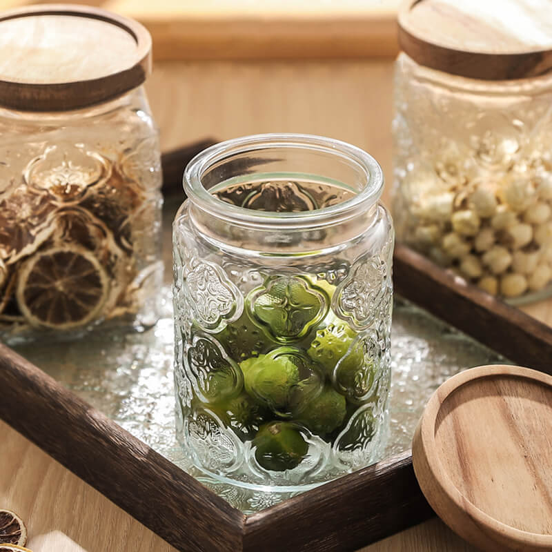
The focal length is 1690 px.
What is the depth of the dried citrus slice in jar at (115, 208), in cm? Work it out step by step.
Edge pixels: (89, 183), (140, 228)
Actual span ≈ 3.4 cm
Apparent span = √((140 − 89)² + (228 − 183)²) = 68 px
Distance = focal length × actual span / apparent span = 1690 × 3.4 / 68 = 84.5 cm
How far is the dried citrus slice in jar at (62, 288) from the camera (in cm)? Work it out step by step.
Edge pixels: (15, 288), (109, 288)
Actual span ≈ 4.8 cm
Apparent span = 109 − 15 = 94 px
Distance = focal length × actual span / apparent span = 1690 × 4.8 / 94 = 86.3 cm
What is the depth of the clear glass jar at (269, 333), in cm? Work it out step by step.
Edge pixels: (283, 133), (283, 490)
Actual span ≈ 15.9 cm
Apparent span = 490 − 133 = 357 px
Distance = focal length × actual span / apparent span = 1690 × 15.9 / 357 = 75.3 cm
